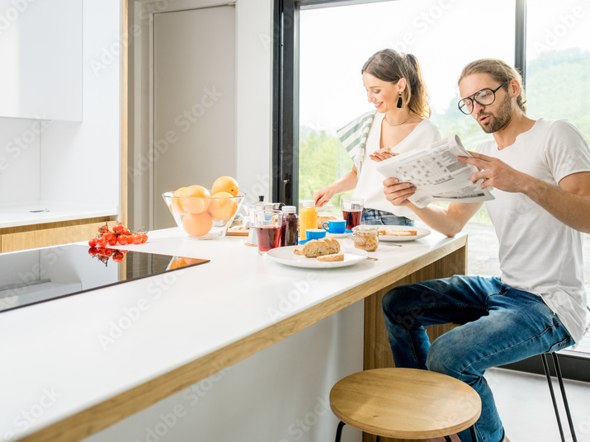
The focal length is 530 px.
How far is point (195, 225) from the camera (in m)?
1.638
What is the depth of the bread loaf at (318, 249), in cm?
130.7
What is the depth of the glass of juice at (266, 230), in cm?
143.8
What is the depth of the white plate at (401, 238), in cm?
181.5
